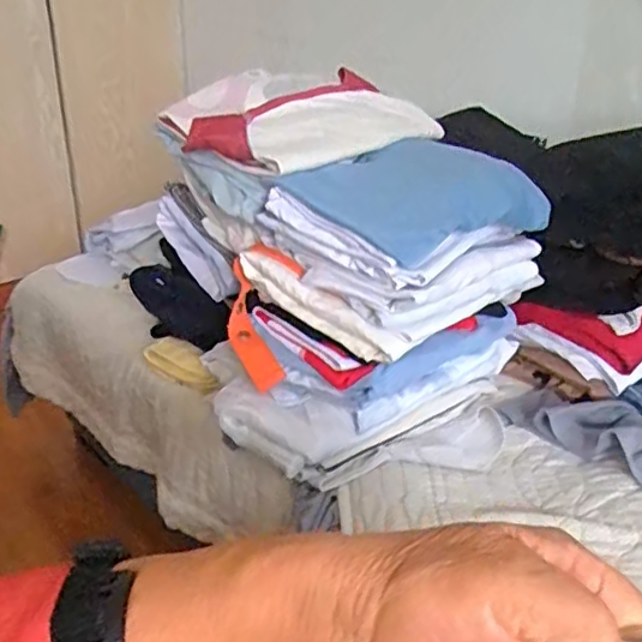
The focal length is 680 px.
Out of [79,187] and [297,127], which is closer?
[297,127]

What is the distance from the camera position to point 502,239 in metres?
0.692

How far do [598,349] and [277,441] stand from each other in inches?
15.44

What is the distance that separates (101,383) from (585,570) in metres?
0.889

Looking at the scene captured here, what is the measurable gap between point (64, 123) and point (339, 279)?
5.360ft

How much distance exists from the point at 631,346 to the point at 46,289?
0.892 meters

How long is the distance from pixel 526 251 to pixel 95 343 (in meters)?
0.645

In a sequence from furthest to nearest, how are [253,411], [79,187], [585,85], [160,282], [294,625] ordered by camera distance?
[79,187] > [585,85] > [160,282] > [253,411] > [294,625]

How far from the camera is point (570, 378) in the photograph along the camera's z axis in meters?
0.823

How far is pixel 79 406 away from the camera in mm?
1071

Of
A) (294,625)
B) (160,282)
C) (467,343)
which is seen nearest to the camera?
(294,625)

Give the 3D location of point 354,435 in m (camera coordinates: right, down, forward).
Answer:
(0.034, 0.115, 0.694)

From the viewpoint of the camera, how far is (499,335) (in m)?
0.807

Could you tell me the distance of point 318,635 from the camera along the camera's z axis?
244 mm

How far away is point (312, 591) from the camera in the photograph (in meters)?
0.240

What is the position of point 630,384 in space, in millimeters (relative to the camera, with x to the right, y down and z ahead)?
(351, 72, 774)

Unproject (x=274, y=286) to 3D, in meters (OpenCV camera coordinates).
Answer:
(-0.049, -0.037, 0.716)

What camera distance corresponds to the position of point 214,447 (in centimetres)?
85.2

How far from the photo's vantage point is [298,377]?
711 millimetres

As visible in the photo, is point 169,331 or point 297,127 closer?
point 297,127

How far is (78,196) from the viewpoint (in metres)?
2.221

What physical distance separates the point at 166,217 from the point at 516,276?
45.4 centimetres

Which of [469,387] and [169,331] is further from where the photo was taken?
[169,331]
